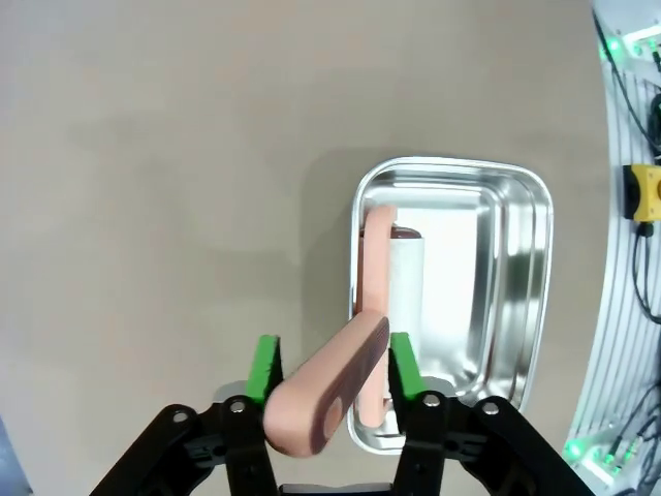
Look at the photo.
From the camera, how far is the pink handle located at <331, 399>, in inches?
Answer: Around 4.4 in
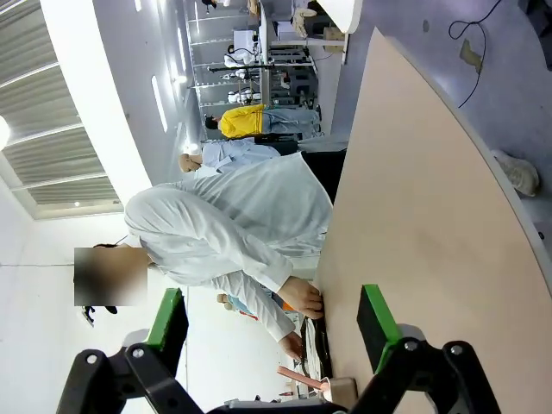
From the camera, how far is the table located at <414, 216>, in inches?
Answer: Around 13.1 in
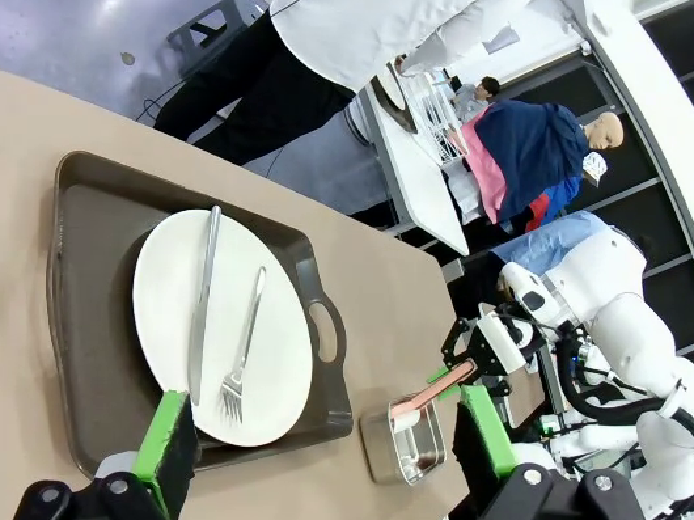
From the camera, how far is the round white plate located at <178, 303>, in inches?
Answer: Around 17.1 in
